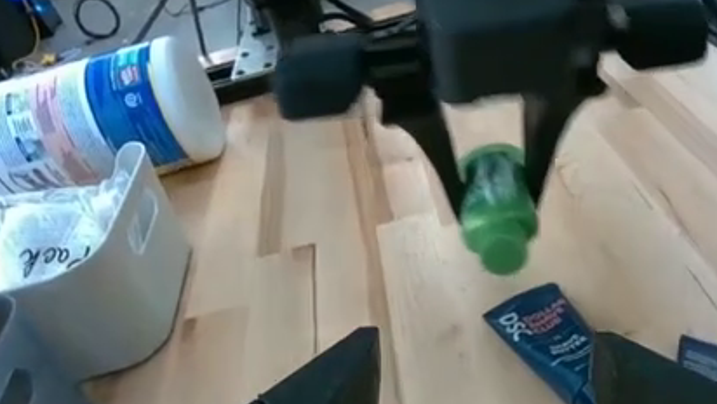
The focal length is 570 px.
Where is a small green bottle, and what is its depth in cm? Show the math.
Pixel: (496, 222)
Opposite edges: (462, 209), (535, 209)
Apparent size = 535 - 462 = 73 px
True size ~ 3.4 cm
Distance from the camera = focal length * true size / apparent size = 570 * 3.4 / 73 = 26.5 cm
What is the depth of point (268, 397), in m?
0.08
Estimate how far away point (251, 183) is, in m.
0.46
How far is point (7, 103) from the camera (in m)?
0.43
